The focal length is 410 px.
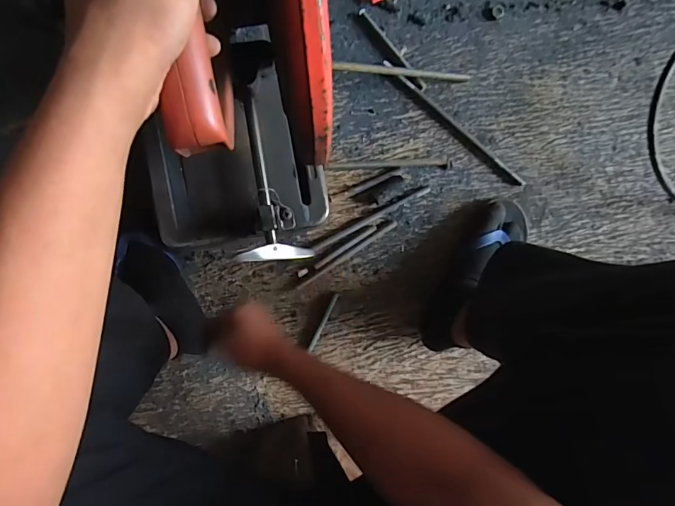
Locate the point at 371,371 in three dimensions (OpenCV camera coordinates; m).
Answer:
(0.053, 0.200, 0.697)

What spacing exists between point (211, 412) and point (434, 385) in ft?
1.24

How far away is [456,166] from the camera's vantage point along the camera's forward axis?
70.8 centimetres

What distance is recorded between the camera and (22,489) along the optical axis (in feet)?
0.50

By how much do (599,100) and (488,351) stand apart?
0.50m

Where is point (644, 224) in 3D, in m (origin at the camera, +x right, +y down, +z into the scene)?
(0.505, -0.046, 0.749)

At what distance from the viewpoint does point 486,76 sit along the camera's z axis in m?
0.72

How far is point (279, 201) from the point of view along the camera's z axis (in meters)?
0.58

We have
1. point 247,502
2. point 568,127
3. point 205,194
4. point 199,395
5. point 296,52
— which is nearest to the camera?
point 296,52

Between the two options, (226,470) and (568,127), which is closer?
(226,470)

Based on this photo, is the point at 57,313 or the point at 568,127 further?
the point at 568,127

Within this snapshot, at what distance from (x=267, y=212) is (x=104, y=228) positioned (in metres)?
0.36

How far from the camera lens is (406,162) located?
2.298 feet

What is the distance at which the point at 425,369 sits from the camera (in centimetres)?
71.2

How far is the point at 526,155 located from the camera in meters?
0.72

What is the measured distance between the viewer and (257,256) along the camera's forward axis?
0.56 metres

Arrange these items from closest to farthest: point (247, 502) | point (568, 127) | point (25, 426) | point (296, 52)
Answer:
point (25, 426)
point (296, 52)
point (247, 502)
point (568, 127)

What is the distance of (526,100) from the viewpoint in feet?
2.38

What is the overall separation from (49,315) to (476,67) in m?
0.73

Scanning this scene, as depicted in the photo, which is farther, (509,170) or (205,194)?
(509,170)

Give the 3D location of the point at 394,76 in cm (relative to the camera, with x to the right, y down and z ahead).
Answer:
(8.8, -28.4, 69.4)

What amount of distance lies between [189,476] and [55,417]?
239 millimetres

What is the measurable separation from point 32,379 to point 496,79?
757 mm
